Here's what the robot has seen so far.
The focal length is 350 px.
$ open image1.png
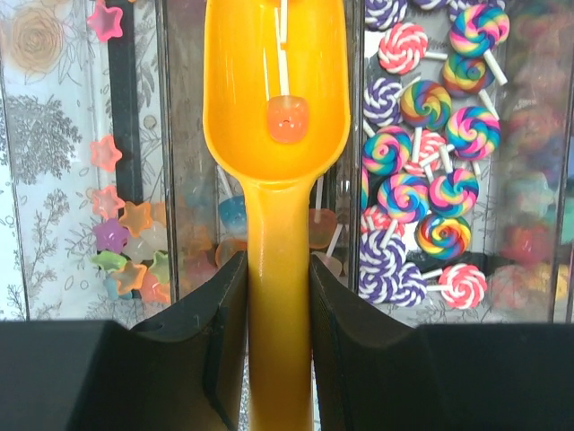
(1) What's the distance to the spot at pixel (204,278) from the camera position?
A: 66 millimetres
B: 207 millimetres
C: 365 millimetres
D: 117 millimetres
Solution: B
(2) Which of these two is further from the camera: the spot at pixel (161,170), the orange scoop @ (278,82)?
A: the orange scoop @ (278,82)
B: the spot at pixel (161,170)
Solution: B
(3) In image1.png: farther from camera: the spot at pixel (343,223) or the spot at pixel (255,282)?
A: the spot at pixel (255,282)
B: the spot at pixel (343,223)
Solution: B
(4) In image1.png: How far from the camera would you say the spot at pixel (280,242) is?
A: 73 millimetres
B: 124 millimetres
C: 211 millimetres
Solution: B
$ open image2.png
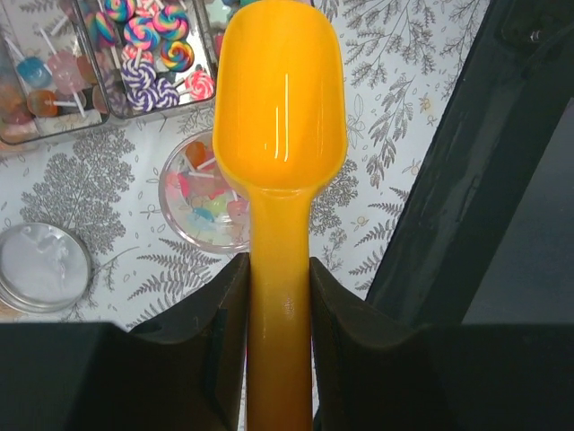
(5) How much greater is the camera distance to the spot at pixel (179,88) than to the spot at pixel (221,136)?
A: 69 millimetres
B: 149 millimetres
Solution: B
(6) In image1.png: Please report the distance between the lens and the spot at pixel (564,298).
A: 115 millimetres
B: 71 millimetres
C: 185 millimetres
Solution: C
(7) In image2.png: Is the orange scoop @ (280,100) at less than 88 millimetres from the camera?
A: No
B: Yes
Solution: A
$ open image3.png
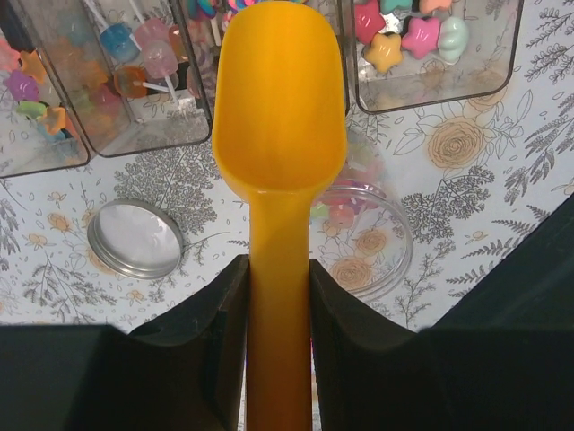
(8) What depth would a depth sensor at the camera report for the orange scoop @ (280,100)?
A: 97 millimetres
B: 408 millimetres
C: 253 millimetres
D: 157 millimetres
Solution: D
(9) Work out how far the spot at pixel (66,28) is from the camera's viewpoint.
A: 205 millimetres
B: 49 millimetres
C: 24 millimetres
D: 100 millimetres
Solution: A
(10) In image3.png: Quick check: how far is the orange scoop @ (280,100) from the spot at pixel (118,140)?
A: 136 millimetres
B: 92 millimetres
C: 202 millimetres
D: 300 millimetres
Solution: A
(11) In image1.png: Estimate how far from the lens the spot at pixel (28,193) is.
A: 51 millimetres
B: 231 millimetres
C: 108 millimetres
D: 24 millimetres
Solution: B
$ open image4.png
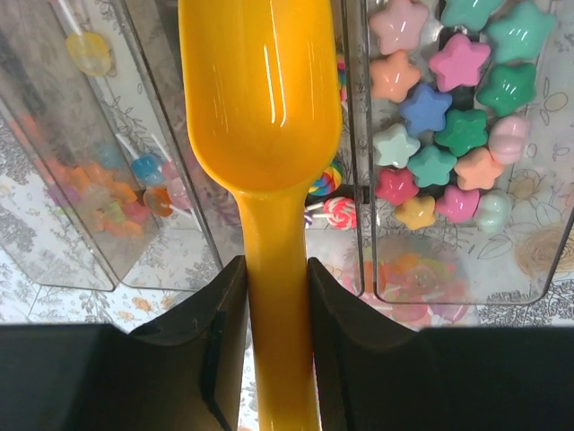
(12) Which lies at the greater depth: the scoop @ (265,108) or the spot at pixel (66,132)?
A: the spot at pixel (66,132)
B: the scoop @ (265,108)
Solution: A
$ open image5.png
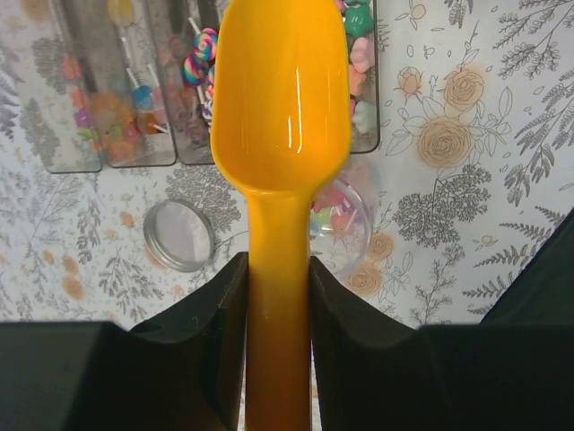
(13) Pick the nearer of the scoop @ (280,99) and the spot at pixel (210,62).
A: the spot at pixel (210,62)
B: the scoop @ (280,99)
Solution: B
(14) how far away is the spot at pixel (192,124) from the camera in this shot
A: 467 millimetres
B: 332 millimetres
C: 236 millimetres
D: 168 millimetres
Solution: B
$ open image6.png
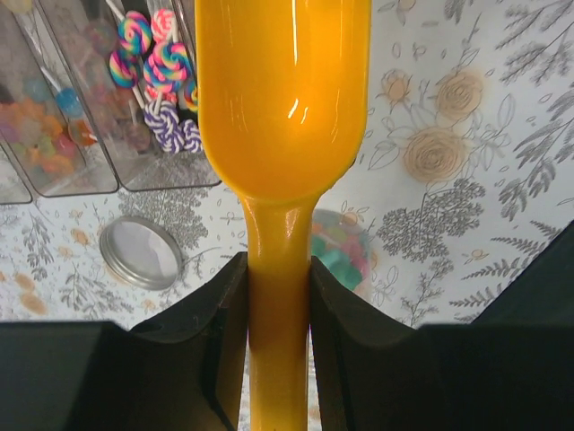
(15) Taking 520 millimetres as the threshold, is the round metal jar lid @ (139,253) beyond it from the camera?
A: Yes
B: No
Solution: B
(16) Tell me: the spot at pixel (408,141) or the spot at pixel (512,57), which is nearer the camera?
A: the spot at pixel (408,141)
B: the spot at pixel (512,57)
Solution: B
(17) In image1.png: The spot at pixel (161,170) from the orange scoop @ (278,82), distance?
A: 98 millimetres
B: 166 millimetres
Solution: A
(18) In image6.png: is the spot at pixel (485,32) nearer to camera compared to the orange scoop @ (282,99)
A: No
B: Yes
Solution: A
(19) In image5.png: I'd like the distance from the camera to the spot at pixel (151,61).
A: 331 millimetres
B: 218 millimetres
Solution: A
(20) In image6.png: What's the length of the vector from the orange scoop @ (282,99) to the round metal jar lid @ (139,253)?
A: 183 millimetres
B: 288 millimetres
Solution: B
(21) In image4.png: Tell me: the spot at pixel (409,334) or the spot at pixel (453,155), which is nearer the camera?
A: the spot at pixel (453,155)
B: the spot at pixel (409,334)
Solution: B
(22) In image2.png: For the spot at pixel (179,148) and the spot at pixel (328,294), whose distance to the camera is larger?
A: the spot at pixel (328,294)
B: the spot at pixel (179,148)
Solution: B
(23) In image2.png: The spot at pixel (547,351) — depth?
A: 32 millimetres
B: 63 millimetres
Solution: A
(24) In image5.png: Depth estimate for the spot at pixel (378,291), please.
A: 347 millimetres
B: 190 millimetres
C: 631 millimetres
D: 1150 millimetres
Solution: A
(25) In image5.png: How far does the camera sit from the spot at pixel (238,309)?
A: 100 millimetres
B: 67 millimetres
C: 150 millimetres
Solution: A
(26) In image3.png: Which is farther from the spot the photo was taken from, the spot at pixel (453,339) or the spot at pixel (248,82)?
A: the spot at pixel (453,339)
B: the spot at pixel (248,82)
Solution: B
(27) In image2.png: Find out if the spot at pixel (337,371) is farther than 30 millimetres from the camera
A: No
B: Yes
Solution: B
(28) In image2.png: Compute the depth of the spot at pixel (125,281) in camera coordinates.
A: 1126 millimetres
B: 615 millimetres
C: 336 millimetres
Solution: C
